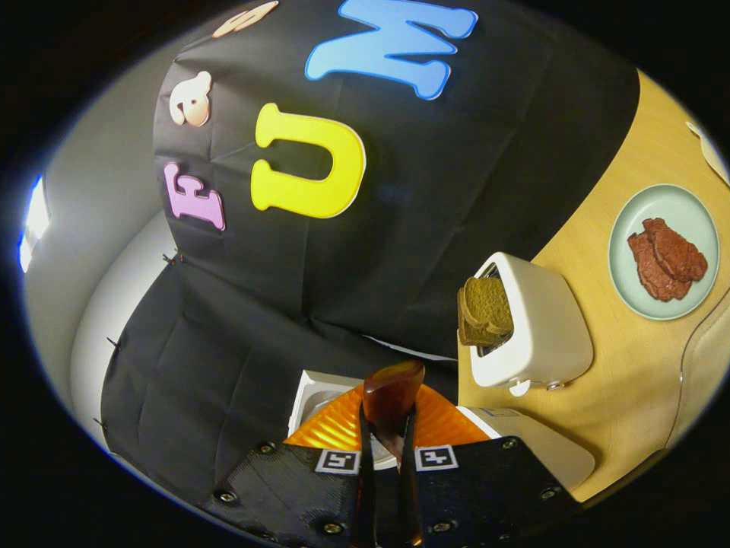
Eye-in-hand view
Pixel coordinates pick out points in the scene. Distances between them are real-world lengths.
Going straight from the point at column 340, row 301 to the point at column 266, row 181 covers 0.466 m.
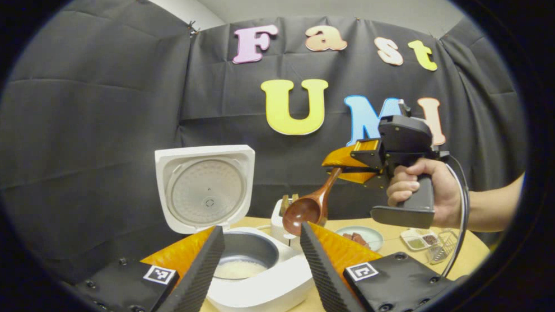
Going straight from the point at column 148, row 62 to the point at column 178, row 86 covers 0.291 m.
